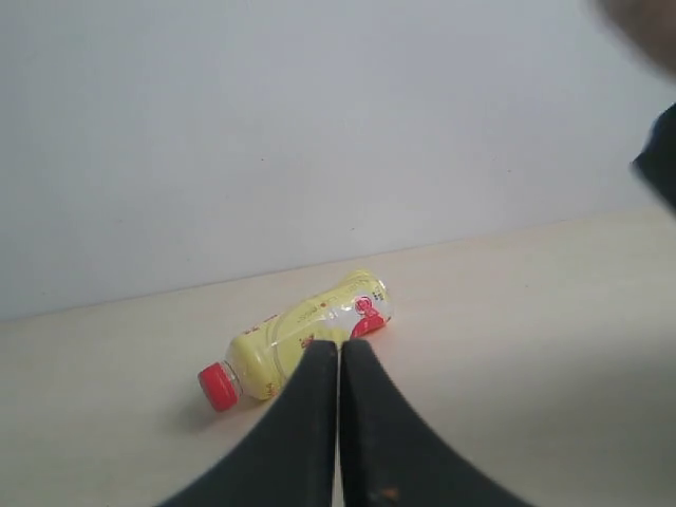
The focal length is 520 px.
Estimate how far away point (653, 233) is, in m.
0.568
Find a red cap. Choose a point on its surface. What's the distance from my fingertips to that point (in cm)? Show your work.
Where the fingertips would meet: pixel (334, 372), depth ≈ 12.0 cm
Red cap: pixel (219, 390), depth ≈ 43.1 cm
Ahead = object depth − fingertip depth = 43.1 − 12.0 = 31.1 cm
Right of the fingertips ≈ -9.6 cm
Down from the fingertips ≈ 9.7 cm
Distance = √(ahead² + right² + down²) = √(31.1² + (-9.6)² + 9.7²) = 34.0 cm
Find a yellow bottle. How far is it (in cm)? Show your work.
Position in the image: (264, 356)
Opposite edges: (206, 394), (385, 290)
Apparent span = √((385 − 206)² + (394 − 290)²) = 207 px
Real span ≈ 18.9 cm
Distance from the camera = focal length × real span ÷ apparent span = 520 × 18.9 ÷ 207 = 47.5 cm
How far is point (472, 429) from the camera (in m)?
0.381
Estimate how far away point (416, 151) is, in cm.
63.3
